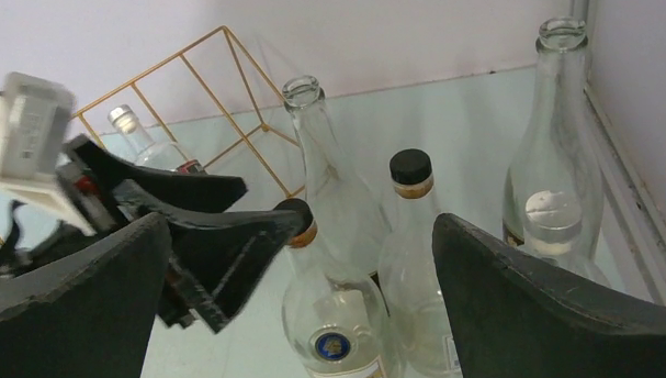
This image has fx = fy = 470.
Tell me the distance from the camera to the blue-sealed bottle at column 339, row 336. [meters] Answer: 0.372 m
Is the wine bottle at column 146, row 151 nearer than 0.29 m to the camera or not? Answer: nope
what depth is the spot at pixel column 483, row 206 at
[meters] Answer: 0.621 m
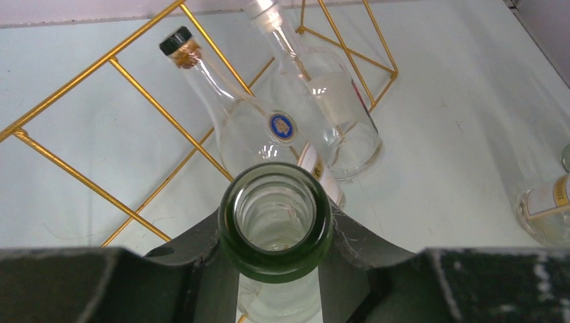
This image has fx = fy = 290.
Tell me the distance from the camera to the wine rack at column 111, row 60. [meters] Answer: 0.234 m
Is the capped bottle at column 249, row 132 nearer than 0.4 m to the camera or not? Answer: yep
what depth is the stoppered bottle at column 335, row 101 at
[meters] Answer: 0.314 m
